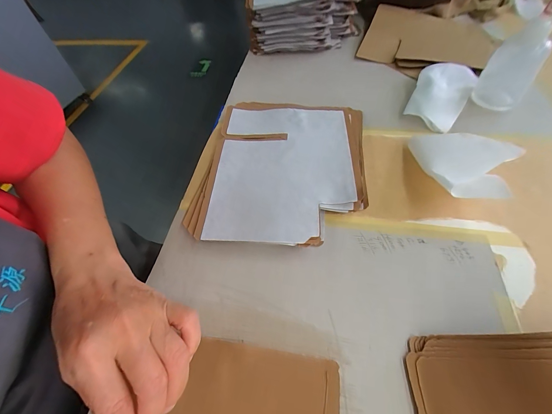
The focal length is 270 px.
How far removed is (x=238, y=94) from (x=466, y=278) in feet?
1.88

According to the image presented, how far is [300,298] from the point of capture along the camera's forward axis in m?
0.28

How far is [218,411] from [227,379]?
23 millimetres

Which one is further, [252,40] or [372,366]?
[252,40]

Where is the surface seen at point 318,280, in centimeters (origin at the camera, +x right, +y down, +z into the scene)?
(4.6, 7.8, 28.8)

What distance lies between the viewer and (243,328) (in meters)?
0.26

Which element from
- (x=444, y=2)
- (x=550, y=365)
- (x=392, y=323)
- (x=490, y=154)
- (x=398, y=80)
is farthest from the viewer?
(x=444, y=2)

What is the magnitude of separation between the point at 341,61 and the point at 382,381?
0.56m

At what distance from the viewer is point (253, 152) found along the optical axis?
0.38m

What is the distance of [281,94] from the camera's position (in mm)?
606

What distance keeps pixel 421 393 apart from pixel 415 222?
172 millimetres

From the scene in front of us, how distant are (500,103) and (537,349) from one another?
39.6 cm

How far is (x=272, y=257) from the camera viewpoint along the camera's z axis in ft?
0.99

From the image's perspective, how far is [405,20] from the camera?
1.965 ft

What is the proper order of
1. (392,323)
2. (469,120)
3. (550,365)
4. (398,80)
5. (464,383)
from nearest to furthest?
(550,365) < (464,383) < (392,323) < (469,120) < (398,80)

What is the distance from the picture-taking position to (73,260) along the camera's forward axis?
23.0 centimetres

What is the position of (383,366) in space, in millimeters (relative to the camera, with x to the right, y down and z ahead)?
(95, 140, 237)

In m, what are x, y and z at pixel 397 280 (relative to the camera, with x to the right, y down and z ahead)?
(0.126, 0.076, 0.281)

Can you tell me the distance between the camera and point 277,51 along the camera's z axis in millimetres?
555

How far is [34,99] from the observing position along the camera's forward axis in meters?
0.24

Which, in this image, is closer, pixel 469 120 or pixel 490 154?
pixel 490 154

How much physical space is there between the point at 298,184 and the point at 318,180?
0.03m

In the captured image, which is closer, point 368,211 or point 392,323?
point 392,323
